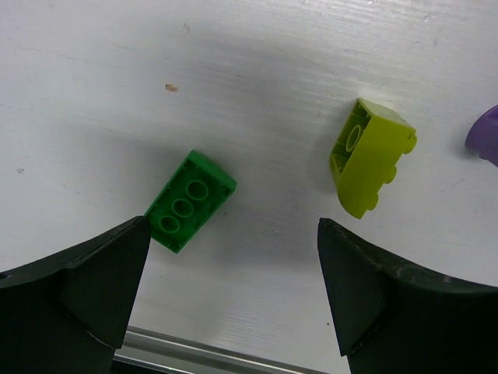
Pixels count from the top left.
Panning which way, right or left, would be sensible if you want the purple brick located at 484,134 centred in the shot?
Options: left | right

right

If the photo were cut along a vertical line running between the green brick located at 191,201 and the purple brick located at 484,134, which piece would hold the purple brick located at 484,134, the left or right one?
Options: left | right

right

